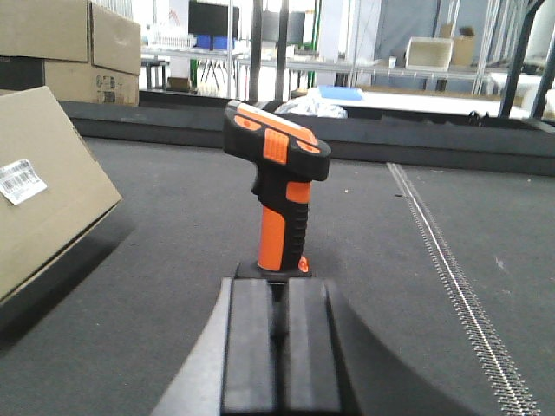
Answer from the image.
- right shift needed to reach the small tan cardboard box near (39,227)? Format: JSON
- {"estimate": false}
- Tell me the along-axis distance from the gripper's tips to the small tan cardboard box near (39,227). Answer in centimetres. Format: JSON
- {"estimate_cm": 26.8}
